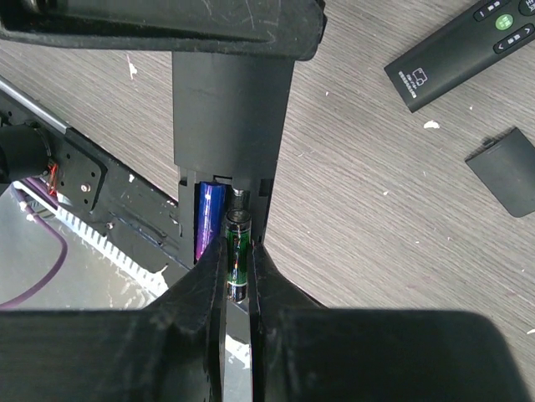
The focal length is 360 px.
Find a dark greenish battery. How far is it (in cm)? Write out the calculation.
Location: (237, 219)
Opposite edges: (235, 300), (238, 208)
Apparent size = sqrt((238 - 235)**2 + (300 - 208)**2) = 92 px
Real size ~ 3.6 cm
Depth = focal length * real size / apparent size = 360 * 3.6 / 92 = 14.1 cm
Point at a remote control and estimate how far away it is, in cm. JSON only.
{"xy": [498, 25], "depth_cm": 22.5}
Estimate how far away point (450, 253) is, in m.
0.294
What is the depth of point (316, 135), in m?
0.308
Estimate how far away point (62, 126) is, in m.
0.425
